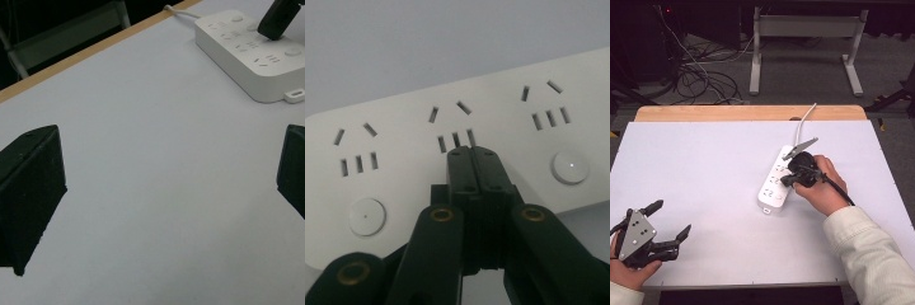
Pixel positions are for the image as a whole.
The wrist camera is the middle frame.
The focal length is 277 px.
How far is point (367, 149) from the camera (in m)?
0.116
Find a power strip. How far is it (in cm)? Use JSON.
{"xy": [501, 120], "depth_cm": 11.7}
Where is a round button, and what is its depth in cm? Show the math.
Position in the image: (569, 168)
Opposite edges: (551, 160), (585, 177)
Span in the image = √((585 - 551)² + (177 - 160)²) = 38 px
Physical span ≈ 1.4 cm
Distance = focal length · physical span / span in the image = 277 · 1.4 / 38 = 10.2 cm
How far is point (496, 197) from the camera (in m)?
0.073
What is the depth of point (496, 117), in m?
0.118
